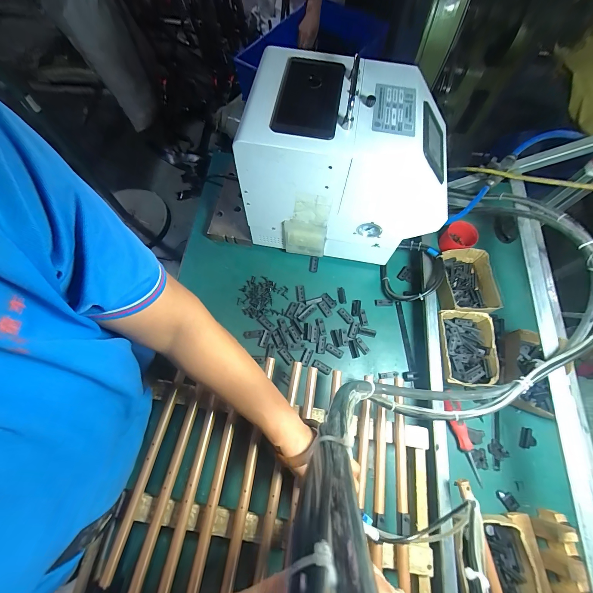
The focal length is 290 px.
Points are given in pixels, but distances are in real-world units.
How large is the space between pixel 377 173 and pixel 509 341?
433 millimetres

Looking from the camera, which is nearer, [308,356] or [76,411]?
[76,411]

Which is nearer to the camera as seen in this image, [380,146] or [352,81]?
[380,146]

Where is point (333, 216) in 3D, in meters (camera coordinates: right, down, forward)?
(0.066, -0.142, 0.509)

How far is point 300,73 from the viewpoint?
48.0 centimetres

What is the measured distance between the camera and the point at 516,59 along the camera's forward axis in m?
0.743

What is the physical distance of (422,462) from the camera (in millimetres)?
468

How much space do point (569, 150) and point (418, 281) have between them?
33.9 centimetres

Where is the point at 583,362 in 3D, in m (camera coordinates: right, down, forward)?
(1.327, 0.306, 1.324)

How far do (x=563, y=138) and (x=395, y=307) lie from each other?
0.422 m

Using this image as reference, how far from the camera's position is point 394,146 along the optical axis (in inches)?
16.17

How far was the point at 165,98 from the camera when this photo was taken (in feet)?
5.759

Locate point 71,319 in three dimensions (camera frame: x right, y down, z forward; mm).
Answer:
(-194, 20, 246)

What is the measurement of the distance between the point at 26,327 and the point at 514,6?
3.585 feet

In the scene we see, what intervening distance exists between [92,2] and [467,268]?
7.438 ft

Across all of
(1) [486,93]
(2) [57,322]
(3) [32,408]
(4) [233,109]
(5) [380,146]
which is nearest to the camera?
(3) [32,408]

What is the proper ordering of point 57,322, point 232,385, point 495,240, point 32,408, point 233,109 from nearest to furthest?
point 32,408
point 57,322
point 232,385
point 495,240
point 233,109

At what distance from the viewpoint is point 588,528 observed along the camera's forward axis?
1.198 ft

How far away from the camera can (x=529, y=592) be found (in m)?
0.416

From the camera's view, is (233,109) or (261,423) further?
(233,109)

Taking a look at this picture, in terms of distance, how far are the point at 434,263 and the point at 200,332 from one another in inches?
19.02

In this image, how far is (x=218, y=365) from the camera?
1.189 feet

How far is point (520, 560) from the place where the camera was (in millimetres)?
427
